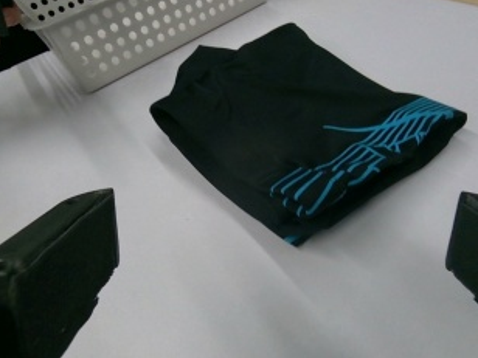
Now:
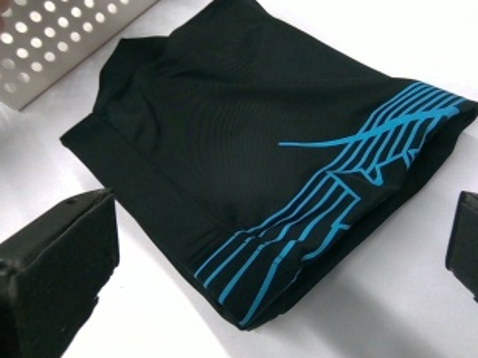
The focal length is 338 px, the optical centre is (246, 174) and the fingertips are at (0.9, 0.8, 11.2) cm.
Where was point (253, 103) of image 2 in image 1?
[304, 99]
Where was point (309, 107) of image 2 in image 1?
[346, 105]
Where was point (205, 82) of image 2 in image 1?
[267, 82]
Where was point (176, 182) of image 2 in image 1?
[245, 142]
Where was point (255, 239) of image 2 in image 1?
[313, 171]
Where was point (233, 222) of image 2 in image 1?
[294, 164]
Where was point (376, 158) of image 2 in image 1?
[395, 138]
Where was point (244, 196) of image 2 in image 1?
[299, 153]
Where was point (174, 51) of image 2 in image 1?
[243, 59]
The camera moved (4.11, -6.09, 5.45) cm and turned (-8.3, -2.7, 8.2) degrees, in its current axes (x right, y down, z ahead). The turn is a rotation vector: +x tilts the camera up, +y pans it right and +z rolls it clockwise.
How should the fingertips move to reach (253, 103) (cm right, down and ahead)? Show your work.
Same point in image 1: (304, 99)
Lens distortion: small
Without the rotation = (304, 99) rotated by (8.3, 2.7, -8.2) degrees = (308, 35)
Shift in y = 35 - 103 = -68 px
Pixels from centre = 35 - 174 = -139 px
Depth = (focal length × move down - pixels from centre × move ahead) / shift = (338 × (-6.09) - (-139) × 5.45) / (-68) = (-2058.42 - (-757.55)) / (-68) = -1300.87 / (-68) = 19.1 cm
Right of the camera = (x - centre x) × depth / focal length = (253 - 246) × 19.1 / 338 = 0.4 cm
Down from the camera = (y - centre y) × depth / focal length = (103 - 174) × 19.1 / 338 = -4.0 cm
From the fingertips = (right, down, depth) - fingertips = (0.4, -4.0, 19.1) - (0.9, 0.8, 11.2) = (-0.5, -4.8, 7.9) cm
Between the fingers? no
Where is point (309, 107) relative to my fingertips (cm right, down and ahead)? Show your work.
Same point in image 1: (346, 105)
Lens distortion: small
Without the rotation = (346, 105) rotated by (8.3, 2.7, -8.2) degrees = (353, 35)
Shift in y = 35 - 107 = -72 px
Pixels from centre = 35 - 174 = -139 px
Depth = (focal length × move down - pixels from centre × move ahead) / shift = (338 × (-6.09) - (-139) × 5.45) / (-72) = (-2058.42 - (-757.55)) / (-72) = -1300.87 / (-72) = 18.1 cm
Right of the camera = (x - centre x) × depth / focal length = (309 - 246) × 18.1 / 338 = 3.4 cm
Down from the camera = (y - centre y) × depth / focal length = (107 - 174) × 18.1 / 338 = -3.6 cm
From the fingertips = (right, down, depth) - fingertips = (3.4, -3.6, 18.1) - (0.9, 0.8, 11.2) = (2.5, -4.4, 6.9) cm
Between the fingers? no
